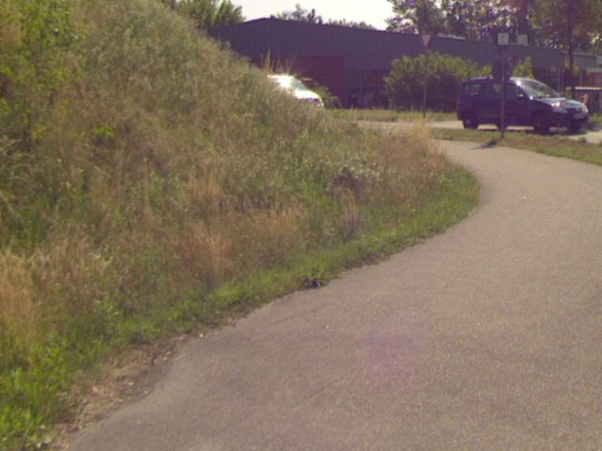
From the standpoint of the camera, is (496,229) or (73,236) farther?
(496,229)

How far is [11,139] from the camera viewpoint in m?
8.79

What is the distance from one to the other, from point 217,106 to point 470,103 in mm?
17341

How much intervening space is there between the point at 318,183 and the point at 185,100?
197cm

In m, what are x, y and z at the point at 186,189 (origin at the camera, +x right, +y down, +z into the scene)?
(-1.10, -0.35, 8.85)

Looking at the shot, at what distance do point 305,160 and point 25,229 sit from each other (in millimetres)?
4783

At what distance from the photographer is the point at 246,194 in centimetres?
1002

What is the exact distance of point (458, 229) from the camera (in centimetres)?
982

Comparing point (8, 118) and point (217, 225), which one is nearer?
point (217, 225)

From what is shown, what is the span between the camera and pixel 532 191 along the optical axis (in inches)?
491

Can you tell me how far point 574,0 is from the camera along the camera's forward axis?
94.0 feet

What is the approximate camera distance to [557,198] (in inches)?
457

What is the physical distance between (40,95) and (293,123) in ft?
14.4

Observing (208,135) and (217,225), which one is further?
(208,135)

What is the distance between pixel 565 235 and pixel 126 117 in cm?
490

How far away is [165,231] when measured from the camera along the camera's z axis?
7.88 meters

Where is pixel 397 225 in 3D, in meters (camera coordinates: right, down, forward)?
(1.05, -0.01, 9.70)

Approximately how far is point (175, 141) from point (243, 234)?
8.39ft

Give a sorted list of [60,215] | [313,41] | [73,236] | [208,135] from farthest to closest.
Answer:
[313,41] → [208,135] → [60,215] → [73,236]

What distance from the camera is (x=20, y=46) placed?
10.2m

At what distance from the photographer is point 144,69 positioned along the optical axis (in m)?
11.6

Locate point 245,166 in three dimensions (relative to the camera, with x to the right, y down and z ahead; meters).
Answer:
(-0.64, -0.69, 10.81)

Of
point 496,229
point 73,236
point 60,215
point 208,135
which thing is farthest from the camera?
point 208,135
